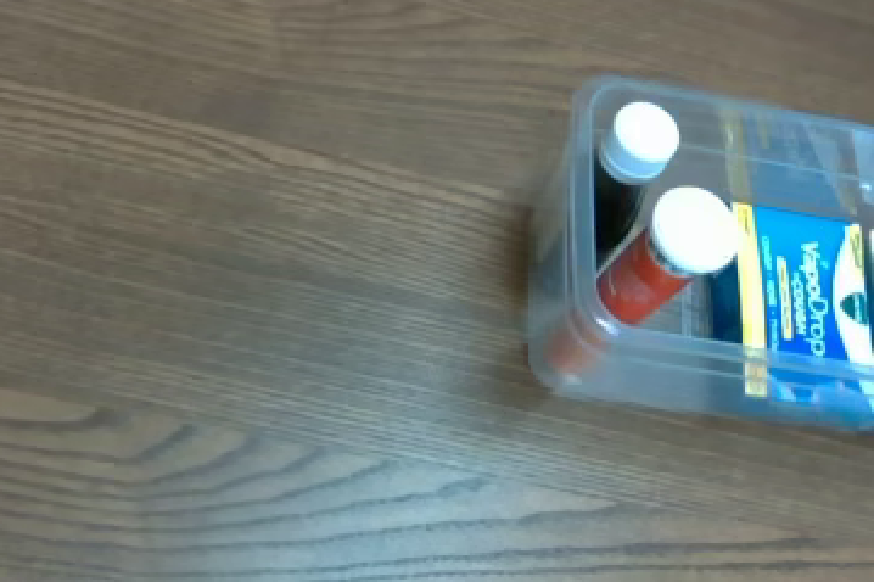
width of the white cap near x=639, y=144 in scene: 27 mm
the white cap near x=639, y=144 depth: 329 mm
